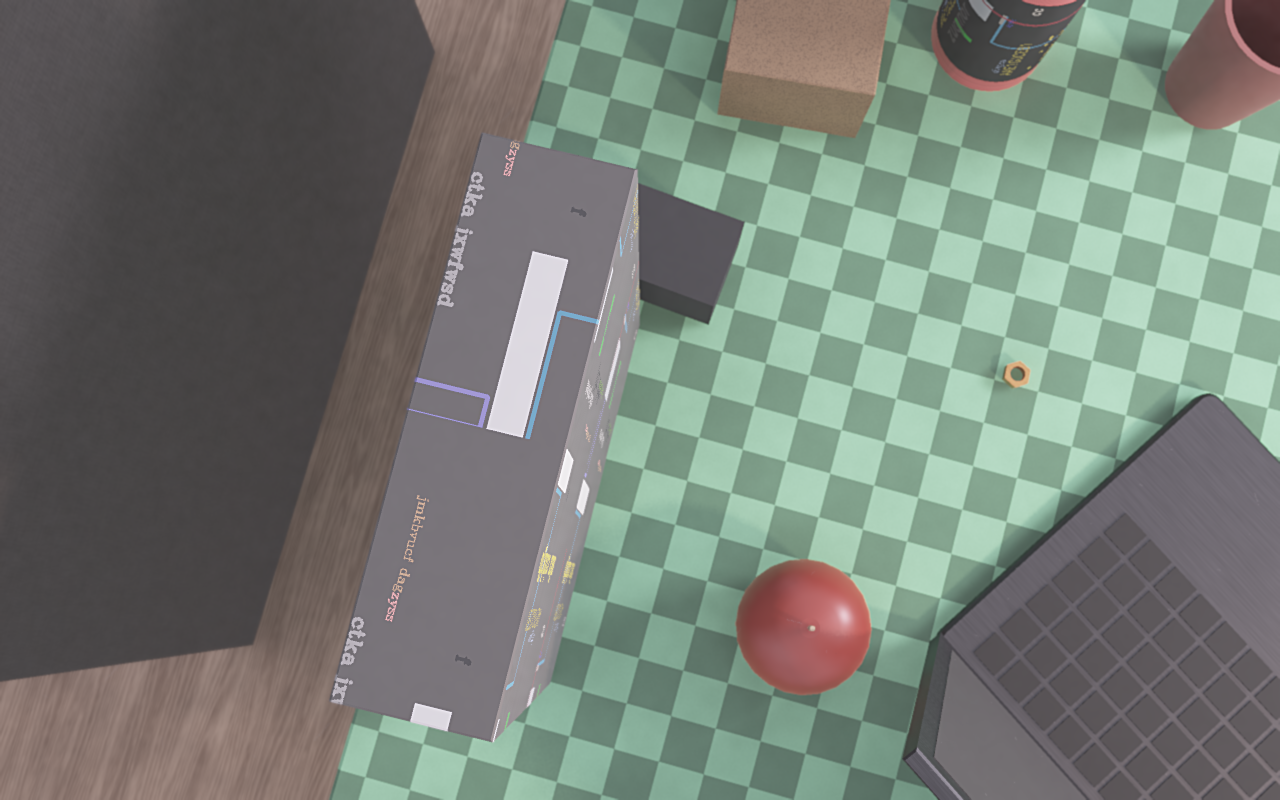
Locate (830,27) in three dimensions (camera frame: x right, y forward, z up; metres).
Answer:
(0.098, 0.738, 0.191)

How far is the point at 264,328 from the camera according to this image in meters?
1.404

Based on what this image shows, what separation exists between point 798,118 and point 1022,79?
130 mm

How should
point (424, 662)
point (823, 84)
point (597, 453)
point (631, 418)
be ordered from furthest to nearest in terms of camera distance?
point (631, 418)
point (823, 84)
point (597, 453)
point (424, 662)

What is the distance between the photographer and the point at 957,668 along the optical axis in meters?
0.727

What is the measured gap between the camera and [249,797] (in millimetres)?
1664

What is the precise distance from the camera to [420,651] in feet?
1.562

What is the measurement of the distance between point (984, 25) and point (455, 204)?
109.9cm

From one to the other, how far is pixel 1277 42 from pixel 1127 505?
0.860 feet

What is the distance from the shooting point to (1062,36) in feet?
2.664

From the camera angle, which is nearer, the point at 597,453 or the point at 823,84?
the point at 597,453

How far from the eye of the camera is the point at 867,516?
30.60 inches

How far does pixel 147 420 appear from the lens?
1.166 m

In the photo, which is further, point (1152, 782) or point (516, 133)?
point (516, 133)

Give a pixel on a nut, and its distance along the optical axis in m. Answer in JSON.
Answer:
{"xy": [1022, 369], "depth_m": 0.783}

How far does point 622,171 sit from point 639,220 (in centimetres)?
24.7

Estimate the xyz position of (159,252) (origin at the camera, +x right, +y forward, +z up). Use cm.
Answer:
(-36.7, 109.7, 11.3)

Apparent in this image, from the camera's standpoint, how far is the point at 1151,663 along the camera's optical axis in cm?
75.4
